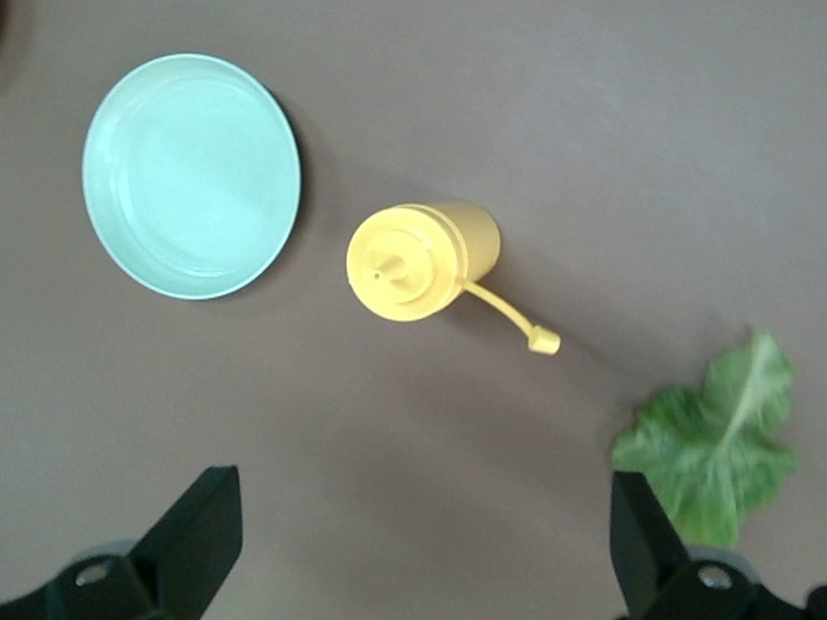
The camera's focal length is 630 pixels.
> When the gripper slides sideways to push the leaf, which side of the gripper trails, left or right, from the camera's view?
left
> Would the test x > width / 2 evaluate to true for the leaf?
yes
